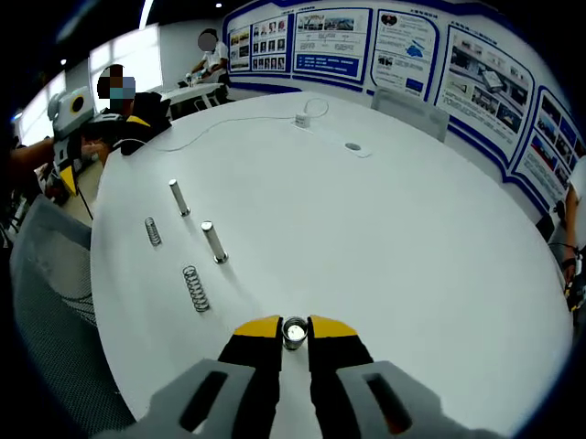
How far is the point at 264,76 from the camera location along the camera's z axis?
2.671 meters

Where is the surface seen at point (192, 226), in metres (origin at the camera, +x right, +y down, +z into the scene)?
(-0.143, 0.000, 0.240)

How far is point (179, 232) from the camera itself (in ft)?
0.758

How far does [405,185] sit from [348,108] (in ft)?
2.023

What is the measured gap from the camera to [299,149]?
0.398 m

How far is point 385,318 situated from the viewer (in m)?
0.170

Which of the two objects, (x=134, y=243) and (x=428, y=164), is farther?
(x=428, y=164)

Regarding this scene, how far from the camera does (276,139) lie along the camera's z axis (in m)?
0.431

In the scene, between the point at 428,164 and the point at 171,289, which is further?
the point at 428,164

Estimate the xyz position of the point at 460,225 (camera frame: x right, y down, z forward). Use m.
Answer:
(0.315, -0.002, 0.274)

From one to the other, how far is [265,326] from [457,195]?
498mm

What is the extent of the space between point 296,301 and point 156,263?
18.0cm

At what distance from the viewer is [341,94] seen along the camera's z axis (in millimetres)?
1968

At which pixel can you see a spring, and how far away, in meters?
(293, 334), 0.112 meters

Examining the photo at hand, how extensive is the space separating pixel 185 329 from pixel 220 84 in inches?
94.40

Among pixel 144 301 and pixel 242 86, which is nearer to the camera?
pixel 144 301

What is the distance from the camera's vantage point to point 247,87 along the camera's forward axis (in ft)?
10.331

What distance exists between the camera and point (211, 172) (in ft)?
1.076
